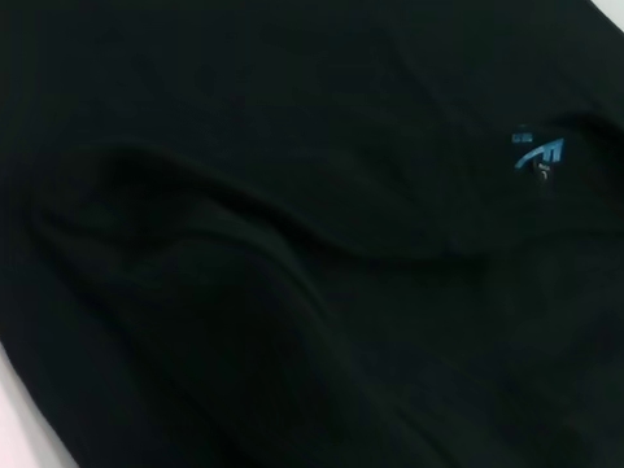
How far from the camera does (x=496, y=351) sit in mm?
304

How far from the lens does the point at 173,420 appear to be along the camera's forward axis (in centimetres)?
22.9

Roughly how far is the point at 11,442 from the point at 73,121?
0.129m

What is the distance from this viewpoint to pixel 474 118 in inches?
16.74

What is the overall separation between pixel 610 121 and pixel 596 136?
0.038 feet

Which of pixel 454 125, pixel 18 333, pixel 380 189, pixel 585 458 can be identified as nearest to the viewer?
pixel 18 333

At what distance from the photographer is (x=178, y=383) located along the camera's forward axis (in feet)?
0.773

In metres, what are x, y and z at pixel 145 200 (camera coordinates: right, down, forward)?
(-0.058, -0.012, 0.277)

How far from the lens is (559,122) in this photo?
45.7cm

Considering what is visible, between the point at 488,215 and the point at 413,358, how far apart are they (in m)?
0.108

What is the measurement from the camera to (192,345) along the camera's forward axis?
0.239 metres

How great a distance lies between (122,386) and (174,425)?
1.9 centimetres

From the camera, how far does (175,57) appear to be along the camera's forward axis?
0.351m

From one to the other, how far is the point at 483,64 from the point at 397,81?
8.4 centimetres

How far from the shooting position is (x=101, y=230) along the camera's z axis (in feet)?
0.858

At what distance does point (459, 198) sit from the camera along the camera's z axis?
365 mm

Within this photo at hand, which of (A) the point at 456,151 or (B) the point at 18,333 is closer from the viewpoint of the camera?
(B) the point at 18,333

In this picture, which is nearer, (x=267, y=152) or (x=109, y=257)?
(x=109, y=257)

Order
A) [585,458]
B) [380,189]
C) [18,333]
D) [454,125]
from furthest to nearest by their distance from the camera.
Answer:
[454,125], [380,189], [585,458], [18,333]

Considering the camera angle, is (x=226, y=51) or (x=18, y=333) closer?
(x=18, y=333)

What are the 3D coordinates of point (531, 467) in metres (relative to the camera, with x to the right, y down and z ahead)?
(0.075, 0.080, 0.272)

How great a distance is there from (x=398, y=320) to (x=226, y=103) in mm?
123

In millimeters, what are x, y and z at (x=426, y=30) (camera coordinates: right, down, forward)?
(68, -122, 476)
